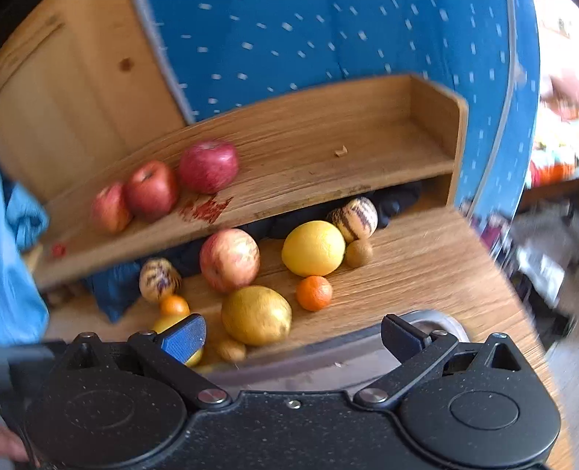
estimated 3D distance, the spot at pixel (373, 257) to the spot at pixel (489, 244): 35.7 cm
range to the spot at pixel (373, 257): 28.4 cm
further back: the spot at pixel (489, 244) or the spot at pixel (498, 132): The spot at pixel (489, 244)
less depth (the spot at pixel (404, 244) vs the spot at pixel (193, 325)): The spot at pixel (193, 325)
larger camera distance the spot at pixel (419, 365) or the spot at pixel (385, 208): The spot at pixel (385, 208)
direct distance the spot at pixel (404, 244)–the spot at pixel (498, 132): 23.6 cm
